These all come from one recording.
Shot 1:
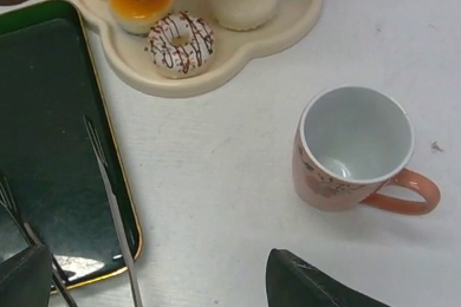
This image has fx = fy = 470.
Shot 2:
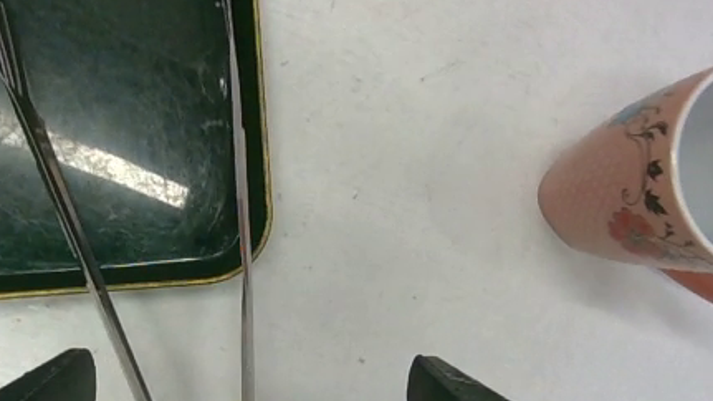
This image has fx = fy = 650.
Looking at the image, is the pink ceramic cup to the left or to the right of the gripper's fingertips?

Right

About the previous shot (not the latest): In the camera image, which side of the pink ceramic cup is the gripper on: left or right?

Left

